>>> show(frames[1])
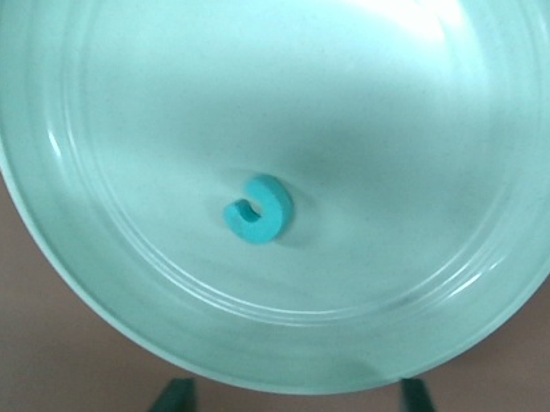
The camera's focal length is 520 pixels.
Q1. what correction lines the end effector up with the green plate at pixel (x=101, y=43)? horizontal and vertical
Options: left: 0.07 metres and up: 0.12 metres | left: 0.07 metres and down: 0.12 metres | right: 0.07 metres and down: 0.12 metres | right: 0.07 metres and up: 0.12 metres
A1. left: 0.07 metres and up: 0.12 metres

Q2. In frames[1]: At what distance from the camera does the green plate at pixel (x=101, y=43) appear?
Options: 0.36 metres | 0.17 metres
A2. 0.17 metres

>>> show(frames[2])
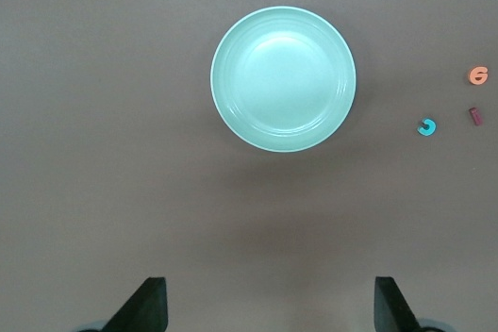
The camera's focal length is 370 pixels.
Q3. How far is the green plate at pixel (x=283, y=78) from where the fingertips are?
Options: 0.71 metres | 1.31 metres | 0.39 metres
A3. 0.39 metres

